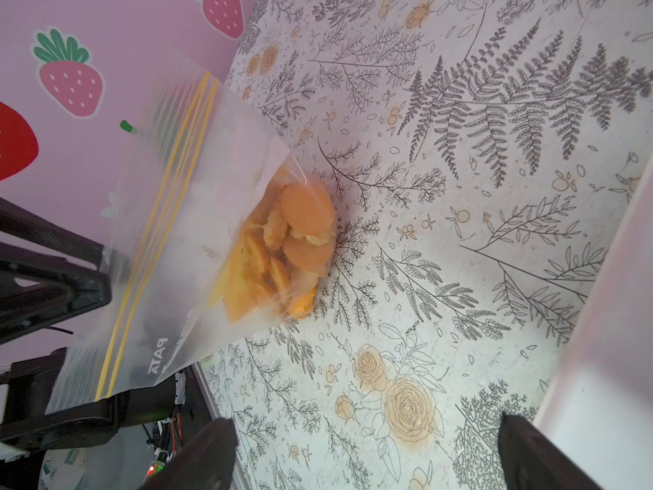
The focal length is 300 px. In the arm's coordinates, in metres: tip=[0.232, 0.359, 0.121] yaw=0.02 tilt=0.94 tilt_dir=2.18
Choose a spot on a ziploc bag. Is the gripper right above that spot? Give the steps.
Ziploc bag: pixel (256, 233)
Where the gripper would land: (479, 398)
Error right in the image ≈ -0.125 m
Error up in the image ≈ 0.102 m
Image right, in the arm's axes = (cos(yaw), sin(yaw)) = (cos(0.02), sin(0.02)) = (1.000, 0.020)
Image up, in the arm's axes = (-sin(yaw), cos(yaw)) = (-0.020, 1.000)
Move = error right · image right + error up · image up = -0.125 · (1.000, 0.020) + 0.102 · (-0.020, 1.000) = (-0.127, 0.099) m
Target = tip + move = (0.232, 0.359) + (-0.127, 0.099) = (0.105, 0.458) m
Length of the move = √((-0.127)² + 0.099²) = 0.161 m
Lined up (within 0.02 m)? 0.161 ≥ 0.02, so no
